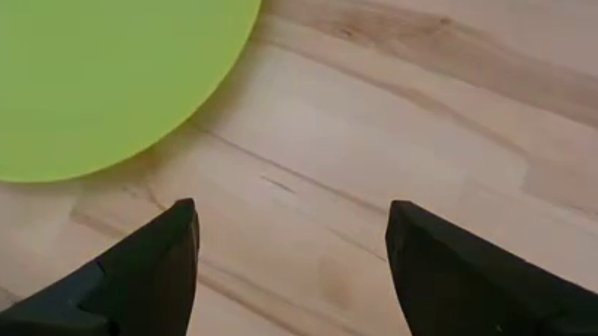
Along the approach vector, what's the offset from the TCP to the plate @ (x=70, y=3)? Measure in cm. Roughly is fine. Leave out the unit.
23
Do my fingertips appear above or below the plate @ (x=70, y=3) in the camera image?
below
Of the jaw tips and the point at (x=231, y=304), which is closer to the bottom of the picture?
the point at (x=231, y=304)
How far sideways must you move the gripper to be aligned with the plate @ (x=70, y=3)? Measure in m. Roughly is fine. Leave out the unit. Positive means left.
+0.13
